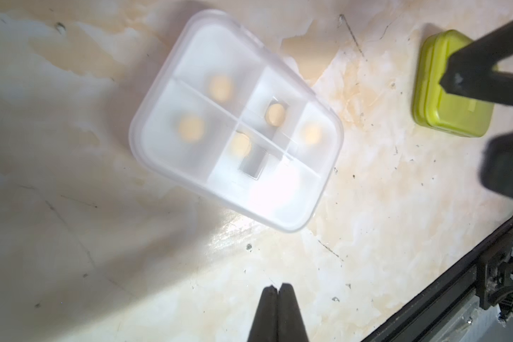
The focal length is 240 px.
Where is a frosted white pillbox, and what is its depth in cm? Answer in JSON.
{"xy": [220, 81], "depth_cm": 11.8}
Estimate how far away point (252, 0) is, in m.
0.123
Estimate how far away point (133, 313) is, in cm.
11.2
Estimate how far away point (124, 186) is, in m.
0.105
